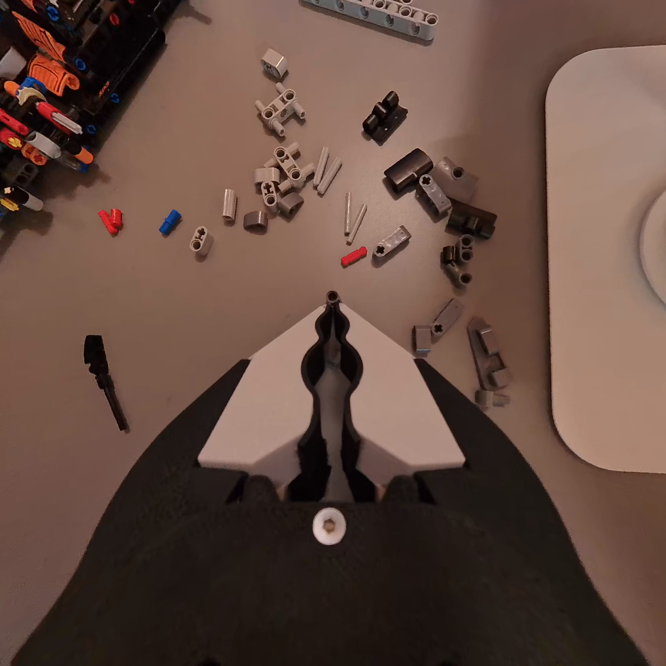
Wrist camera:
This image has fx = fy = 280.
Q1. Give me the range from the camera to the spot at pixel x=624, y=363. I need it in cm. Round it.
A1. ~14 cm

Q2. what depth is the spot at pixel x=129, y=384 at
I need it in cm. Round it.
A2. ~17 cm

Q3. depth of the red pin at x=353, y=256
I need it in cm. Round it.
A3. ~16 cm

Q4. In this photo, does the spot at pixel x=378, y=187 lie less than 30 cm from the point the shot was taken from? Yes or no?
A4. yes

